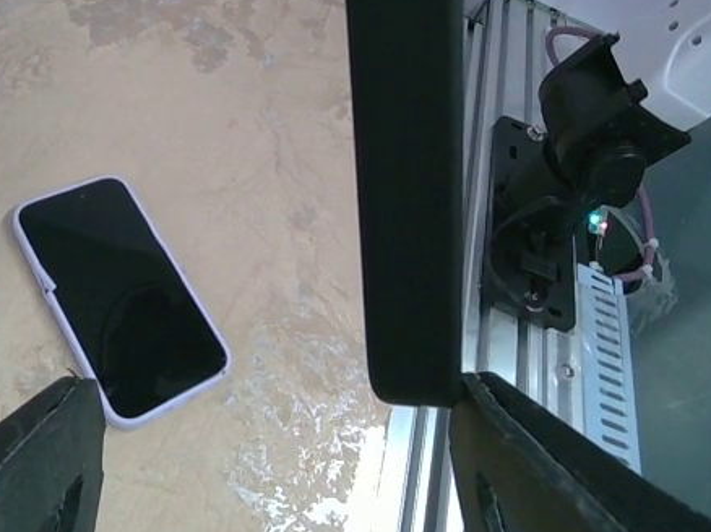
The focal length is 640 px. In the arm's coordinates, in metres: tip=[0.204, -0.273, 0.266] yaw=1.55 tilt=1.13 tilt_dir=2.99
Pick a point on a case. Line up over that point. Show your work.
Case: at (401, 88)
Going straight down, the gripper lands: below the image
Gap right in the image: about 0.002 m
Gap up in the image: about 0.018 m
Image right, in the arm's axes = (cos(yaw), sin(yaw)) = (cos(1.55), sin(1.55)) = (0.021, 1.000)
Image up, in the arm's axes = (-sin(yaw), cos(yaw)) = (-1.000, 0.021)
Move = gap right * image right + gap up * image up = 0.002 * (0.021, 1.000) + 0.018 * (-1.000, 0.021) = (-0.018, 0.002) m
Target = tip + move = (0.204, -0.273) + (-0.018, 0.002) = (0.186, -0.271) m
Length of the move = sqrt((-0.018)^2 + 0.002^2) = 0.018 m
Lined up before the move (within 0.02 m)? 0.018 < 0.02, so yes
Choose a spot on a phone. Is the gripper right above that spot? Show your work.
Phone: at (120, 300)
Going straight down, the gripper lands: below the image
Gap right in the image: about -0.027 m
Gap up in the image: about 0.142 m
Image right, in the arm's axes = (cos(yaw), sin(yaw)) = (cos(1.55), sin(1.55)) = (0.021, 1.000)
Image up, in the arm's axes = (-sin(yaw), cos(yaw)) = (-1.000, 0.021)
Move = gap right * image right + gap up * image up = -0.027 * (0.021, 1.000) + 0.142 * (-1.000, 0.021) = (-0.143, -0.024) m
Target = tip + move = (0.204, -0.273) + (-0.143, -0.024) = (0.061, -0.297) m
Length of the move = sqrt((-0.143)^2 + (-0.024)^2) = 0.145 m
Lined up (within 0.02 m)? 0.145 >= 0.02, so no
